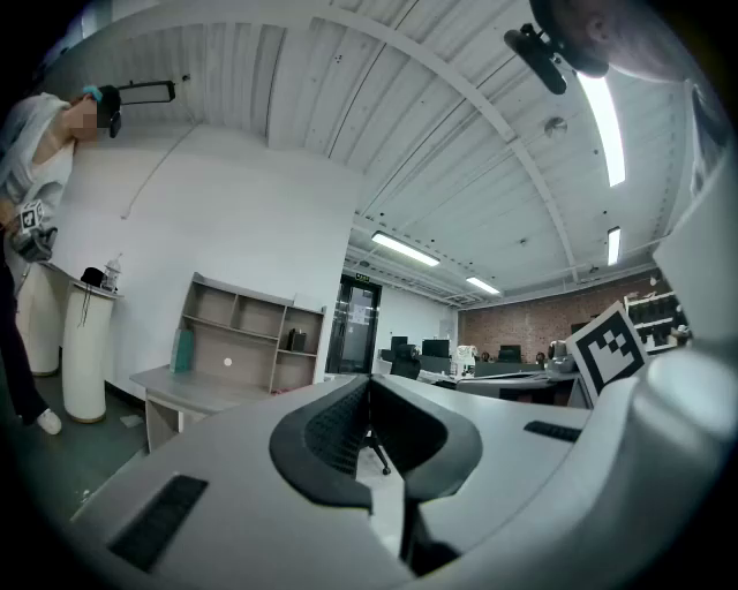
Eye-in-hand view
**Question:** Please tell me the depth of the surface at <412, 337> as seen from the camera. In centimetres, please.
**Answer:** 459

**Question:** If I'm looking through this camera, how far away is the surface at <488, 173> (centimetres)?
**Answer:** 146

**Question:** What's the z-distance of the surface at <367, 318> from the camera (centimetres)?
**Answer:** 441

